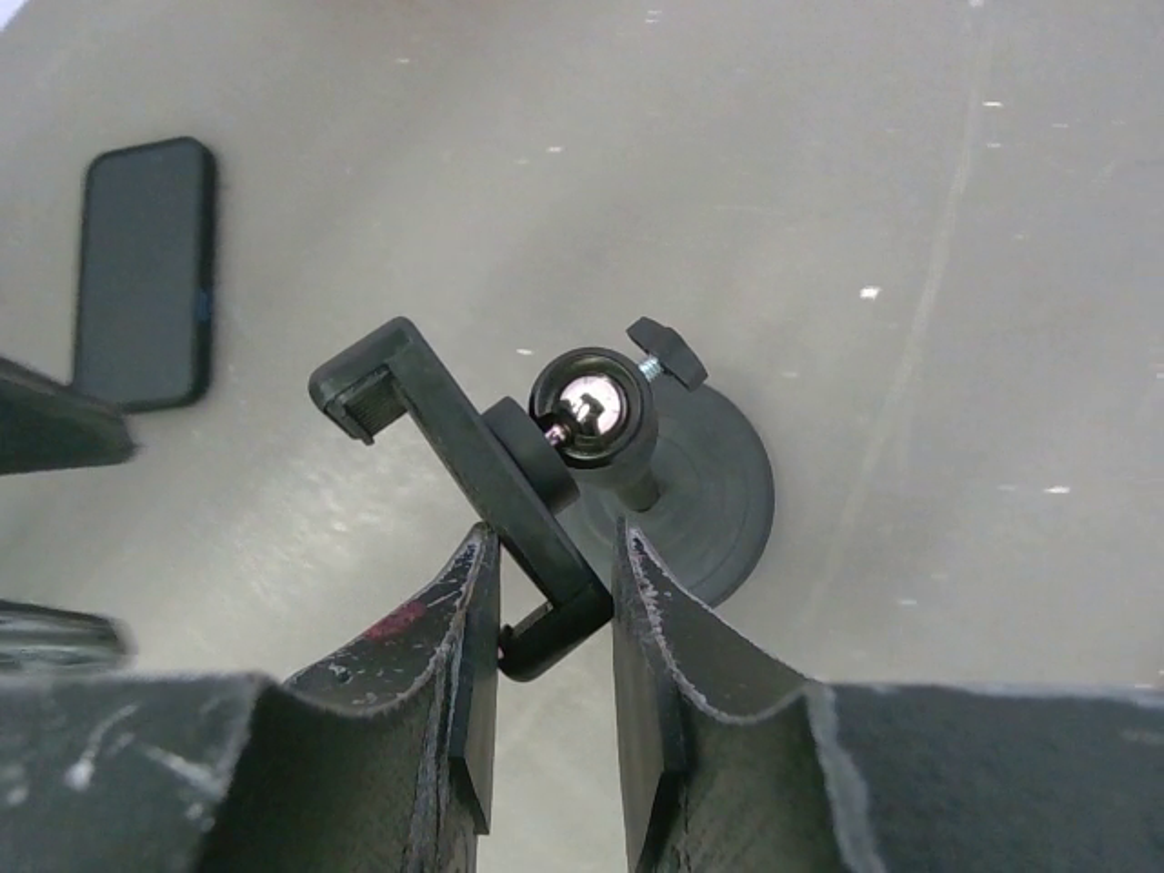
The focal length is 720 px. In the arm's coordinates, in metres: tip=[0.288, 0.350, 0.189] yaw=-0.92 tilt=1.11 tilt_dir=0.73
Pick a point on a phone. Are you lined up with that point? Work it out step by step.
Phone: pixel (151, 195)
Going straight down, the gripper lands at: (564, 539)
Error right in the image ≈ -0.256 m
Error up in the image ≈ 0.204 m
Image right, in the arm's axes = (cos(yaw), sin(yaw)) = (cos(-0.92), sin(-0.92)) = (0.606, -0.796)
Image up, in the arm's axes = (-sin(yaw), cos(yaw)) = (0.796, 0.606)
Move = error right × image right + error up × image up = -0.256 × (0.606, -0.796) + 0.204 × (0.796, 0.606) = (0.007, 0.327) m
New position = tip + move = (0.288, 0.350) + (0.007, 0.327) = (0.295, 0.677) m
Length of the move = √(0.007² + 0.327²) = 0.327 m
Lined up (within 0.02 m)? 0.327 ≥ 0.02, so no
